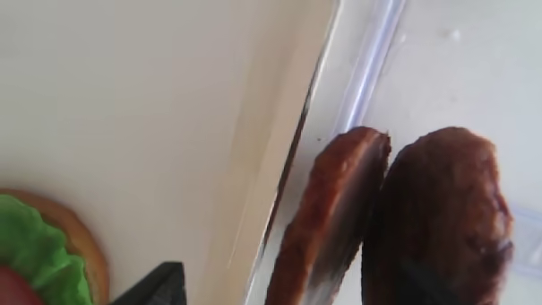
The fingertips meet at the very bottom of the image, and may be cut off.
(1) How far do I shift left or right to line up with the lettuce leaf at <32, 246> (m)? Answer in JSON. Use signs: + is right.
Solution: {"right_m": -0.108}
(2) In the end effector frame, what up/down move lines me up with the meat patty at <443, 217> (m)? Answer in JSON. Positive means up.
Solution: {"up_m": 0.014}
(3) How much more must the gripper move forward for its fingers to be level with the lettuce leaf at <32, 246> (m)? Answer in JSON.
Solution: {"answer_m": 0.064}
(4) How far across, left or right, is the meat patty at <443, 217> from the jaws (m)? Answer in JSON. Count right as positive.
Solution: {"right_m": 0.048}
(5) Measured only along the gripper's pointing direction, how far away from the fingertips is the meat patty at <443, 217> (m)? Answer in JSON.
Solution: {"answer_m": 0.018}
